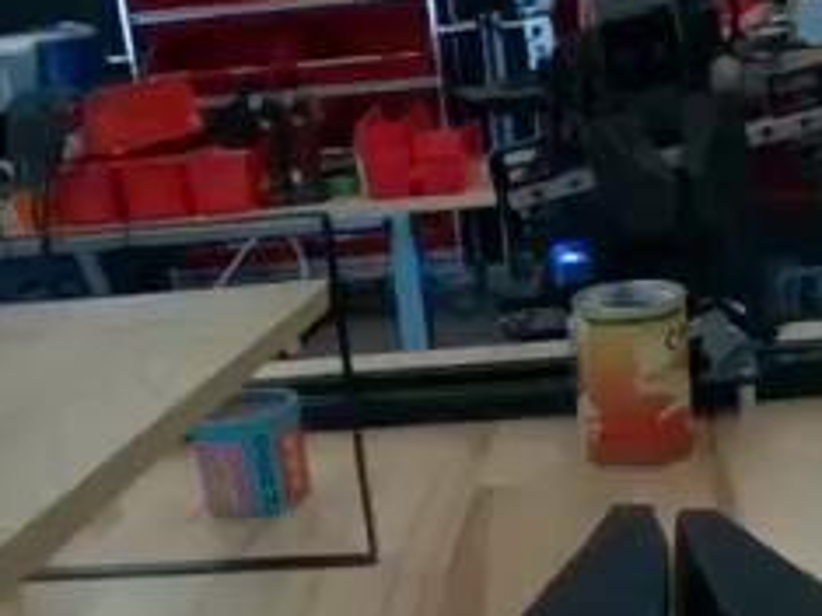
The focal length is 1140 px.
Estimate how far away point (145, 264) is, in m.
2.858
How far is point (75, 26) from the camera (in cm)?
470.6
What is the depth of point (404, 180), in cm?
244.6
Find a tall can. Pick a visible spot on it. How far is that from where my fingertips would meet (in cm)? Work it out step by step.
Where the fingertips would meet: at (689, 572), depth ≈ 11.0 cm
Tall can: at (627, 327), depth ≈ 64.8 cm
Ahead = object depth - fingertip depth = 64.8 - 11.0 = 53.8 cm
Right of the fingertips ≈ 1.5 cm
Down from the fingertips ≈ -4.6 cm
Distance = sqrt(ahead^2 + right^2 + down^2) = sqrt(53.8^2 + 1.5^2 + (-4.6)^2) = 54.0 cm
